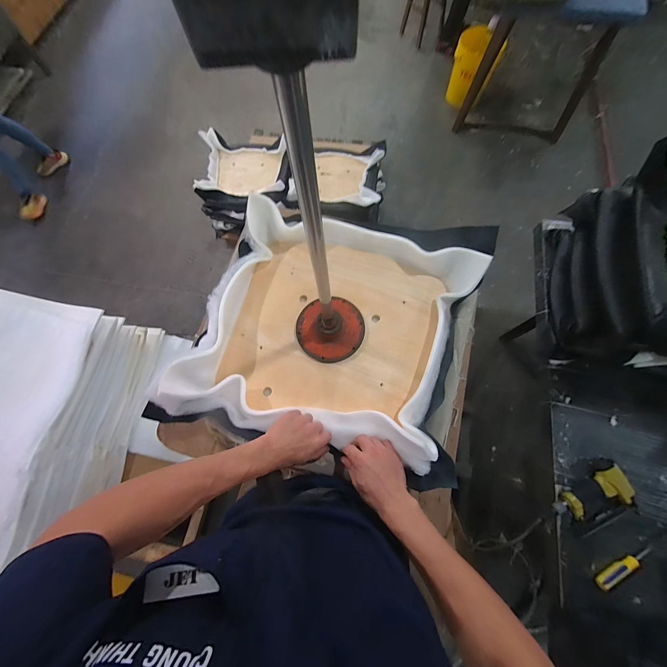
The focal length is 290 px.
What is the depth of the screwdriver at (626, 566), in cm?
74.0
